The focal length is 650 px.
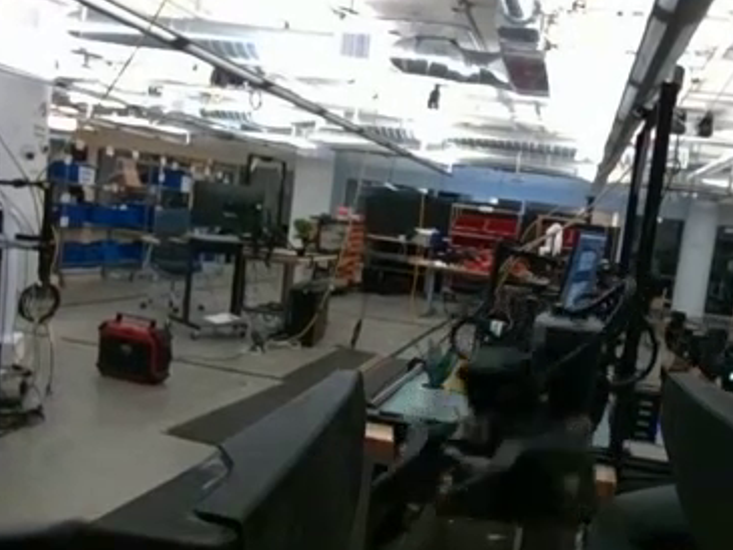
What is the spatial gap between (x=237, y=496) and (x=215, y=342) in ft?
18.819

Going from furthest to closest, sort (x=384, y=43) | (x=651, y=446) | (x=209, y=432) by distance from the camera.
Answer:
(x=384, y=43) → (x=209, y=432) → (x=651, y=446)

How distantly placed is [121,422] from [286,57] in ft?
10.396

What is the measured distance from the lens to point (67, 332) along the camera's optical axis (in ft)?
18.164

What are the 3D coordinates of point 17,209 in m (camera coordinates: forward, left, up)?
(4.229, 2.039, 0.383)

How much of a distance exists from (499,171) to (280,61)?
2029 millimetres

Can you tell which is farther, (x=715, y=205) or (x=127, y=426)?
(x=715, y=205)

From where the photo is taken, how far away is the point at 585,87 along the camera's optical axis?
16.883 feet

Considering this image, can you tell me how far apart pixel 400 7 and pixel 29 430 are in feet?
11.887

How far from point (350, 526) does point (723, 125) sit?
5.787 m

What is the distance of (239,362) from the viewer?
5.140 meters

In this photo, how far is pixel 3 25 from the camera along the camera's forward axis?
530.8 cm

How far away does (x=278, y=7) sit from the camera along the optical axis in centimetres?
520.2

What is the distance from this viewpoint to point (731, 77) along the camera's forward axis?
14.751ft

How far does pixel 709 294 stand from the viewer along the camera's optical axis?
197.08 inches

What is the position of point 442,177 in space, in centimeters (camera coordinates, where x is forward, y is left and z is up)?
(577.3, -69.3, 86.3)

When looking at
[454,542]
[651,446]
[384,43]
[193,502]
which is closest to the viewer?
[193,502]

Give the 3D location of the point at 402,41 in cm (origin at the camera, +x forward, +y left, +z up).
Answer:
(519.7, -30.2, 184.6)

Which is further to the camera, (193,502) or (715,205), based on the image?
(715,205)

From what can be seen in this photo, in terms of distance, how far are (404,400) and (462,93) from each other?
13.321ft

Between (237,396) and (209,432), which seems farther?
(237,396)

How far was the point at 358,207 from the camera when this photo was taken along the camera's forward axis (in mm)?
5925

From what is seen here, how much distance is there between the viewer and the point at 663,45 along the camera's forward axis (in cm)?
243.5
